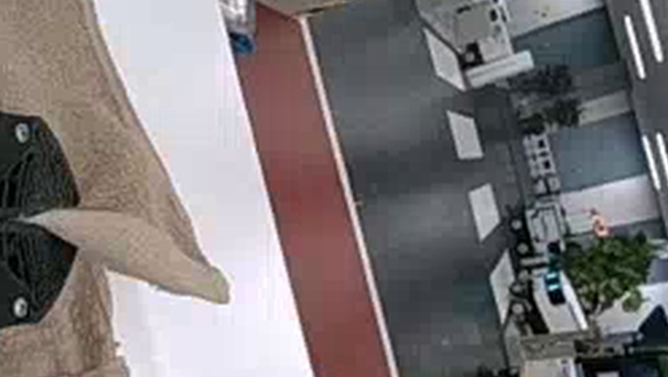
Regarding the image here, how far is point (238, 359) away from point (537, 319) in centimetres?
701.8

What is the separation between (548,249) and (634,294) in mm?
1239

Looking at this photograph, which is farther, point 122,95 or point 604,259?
point 604,259

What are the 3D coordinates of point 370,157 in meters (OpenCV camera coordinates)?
(0.215, -0.191, 3.724)

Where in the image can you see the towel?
(141,251)

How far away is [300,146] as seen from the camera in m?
2.821

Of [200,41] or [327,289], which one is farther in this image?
[327,289]

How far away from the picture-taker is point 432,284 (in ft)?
14.120

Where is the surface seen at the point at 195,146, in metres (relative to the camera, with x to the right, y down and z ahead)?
(-0.107, -0.032, 0.443)

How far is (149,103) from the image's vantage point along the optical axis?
0.405 m

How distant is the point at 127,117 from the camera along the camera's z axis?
1.213ft

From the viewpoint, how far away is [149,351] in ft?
1.148

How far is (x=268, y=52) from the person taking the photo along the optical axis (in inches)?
109.12

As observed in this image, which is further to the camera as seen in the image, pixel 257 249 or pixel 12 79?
pixel 257 249

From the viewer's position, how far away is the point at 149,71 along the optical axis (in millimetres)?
414

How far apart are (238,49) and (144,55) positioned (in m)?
1.877

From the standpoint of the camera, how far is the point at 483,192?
7410 millimetres

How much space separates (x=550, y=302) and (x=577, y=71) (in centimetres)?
697.4
